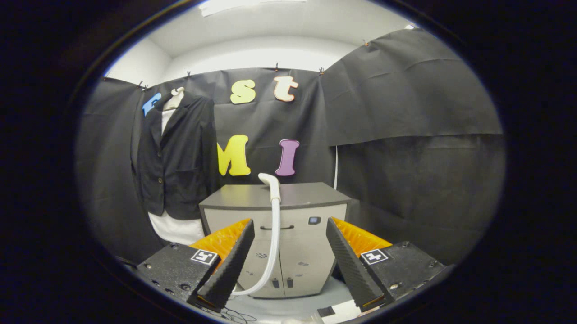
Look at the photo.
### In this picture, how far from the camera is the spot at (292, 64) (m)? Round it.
0.97

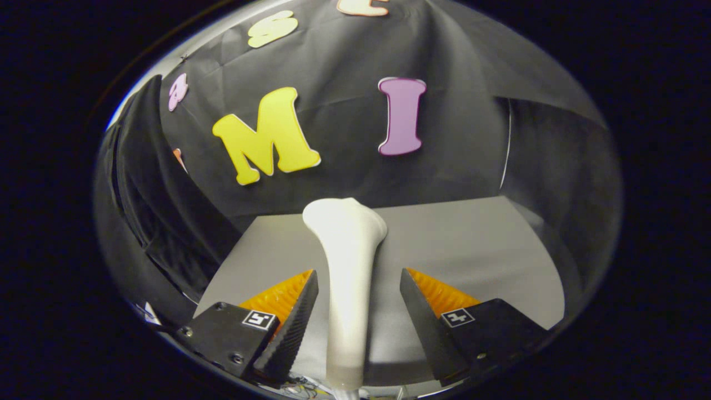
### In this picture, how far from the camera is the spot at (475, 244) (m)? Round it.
0.19

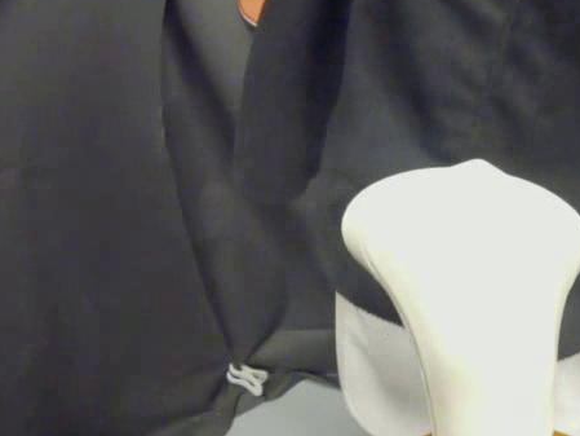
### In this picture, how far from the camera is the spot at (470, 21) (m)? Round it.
0.16

